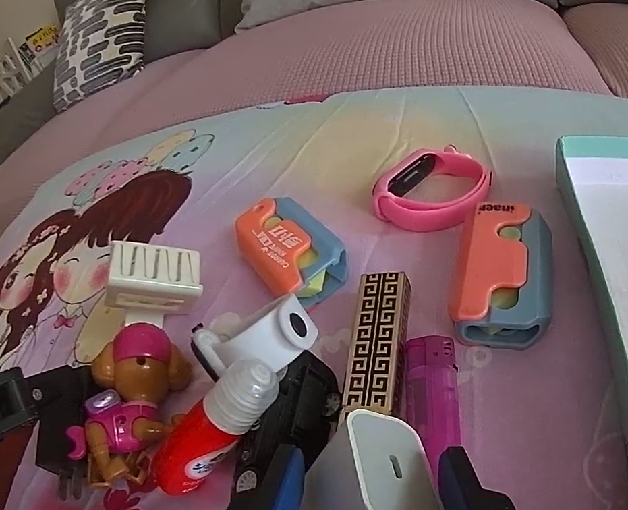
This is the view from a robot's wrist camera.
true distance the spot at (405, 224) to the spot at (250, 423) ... 13.0 centimeters
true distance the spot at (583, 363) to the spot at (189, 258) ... 19.8 centimeters
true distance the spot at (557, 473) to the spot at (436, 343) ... 6.9 centimeters
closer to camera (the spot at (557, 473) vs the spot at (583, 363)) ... the spot at (557, 473)
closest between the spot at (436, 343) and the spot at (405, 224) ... the spot at (436, 343)
